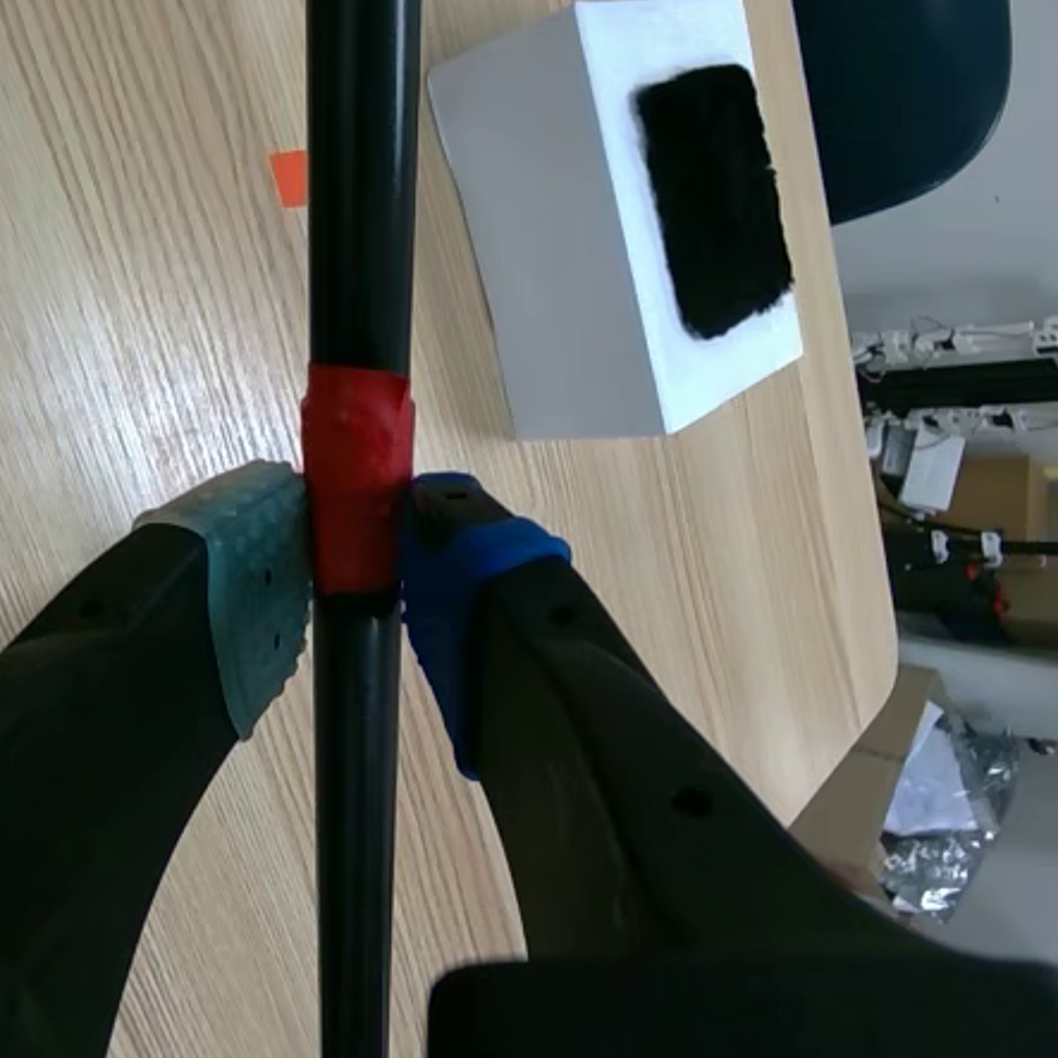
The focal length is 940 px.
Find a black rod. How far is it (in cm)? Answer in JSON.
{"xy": [361, 151], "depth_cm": 10.6}
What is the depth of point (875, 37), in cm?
61.1
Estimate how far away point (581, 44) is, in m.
0.319
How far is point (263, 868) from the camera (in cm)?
32.8
